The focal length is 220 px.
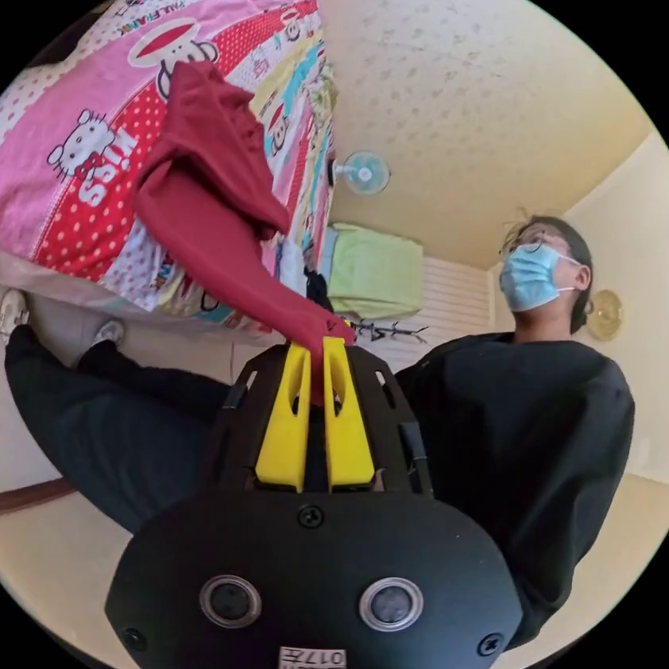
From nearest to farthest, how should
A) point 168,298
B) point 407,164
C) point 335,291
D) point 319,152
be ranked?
point 168,298 → point 319,152 → point 407,164 → point 335,291

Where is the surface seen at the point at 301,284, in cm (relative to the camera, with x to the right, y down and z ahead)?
(-15.3, -23.6, 102.2)

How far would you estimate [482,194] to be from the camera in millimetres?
1924

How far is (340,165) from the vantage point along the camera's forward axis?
1.85 m

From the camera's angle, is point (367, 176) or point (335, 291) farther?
point (335, 291)

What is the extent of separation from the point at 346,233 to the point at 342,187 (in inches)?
27.50

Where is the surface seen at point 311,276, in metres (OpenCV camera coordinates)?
(-0.128, -0.331, 1.255)

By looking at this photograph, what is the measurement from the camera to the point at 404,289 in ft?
9.95

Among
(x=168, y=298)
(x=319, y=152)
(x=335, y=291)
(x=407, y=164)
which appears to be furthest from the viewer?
(x=335, y=291)

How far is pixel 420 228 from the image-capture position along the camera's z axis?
2846 mm

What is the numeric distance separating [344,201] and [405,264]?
1228mm

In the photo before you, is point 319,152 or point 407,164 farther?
point 407,164

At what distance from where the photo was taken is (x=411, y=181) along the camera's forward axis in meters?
2.04

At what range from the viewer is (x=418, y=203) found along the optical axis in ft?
7.78

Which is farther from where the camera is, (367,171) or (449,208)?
(449,208)

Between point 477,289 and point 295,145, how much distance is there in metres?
3.78

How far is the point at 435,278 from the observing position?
3413 millimetres

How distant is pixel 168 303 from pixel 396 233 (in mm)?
3319

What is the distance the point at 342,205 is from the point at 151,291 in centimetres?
281.9

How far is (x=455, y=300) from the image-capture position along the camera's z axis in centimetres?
339.4

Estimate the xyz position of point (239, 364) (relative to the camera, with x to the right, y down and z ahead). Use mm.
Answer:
(-887, 277, 1962)

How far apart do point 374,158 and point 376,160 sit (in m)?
0.03

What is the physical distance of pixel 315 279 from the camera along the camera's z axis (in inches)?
49.46
